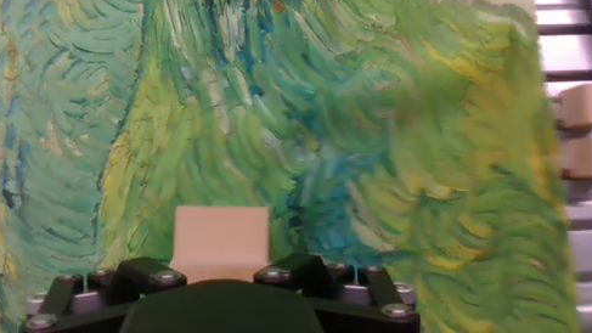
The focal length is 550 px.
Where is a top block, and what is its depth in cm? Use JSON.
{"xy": [220, 242], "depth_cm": 34.7}
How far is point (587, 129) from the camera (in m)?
0.43
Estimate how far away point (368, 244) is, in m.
0.41
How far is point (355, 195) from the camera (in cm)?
42.0
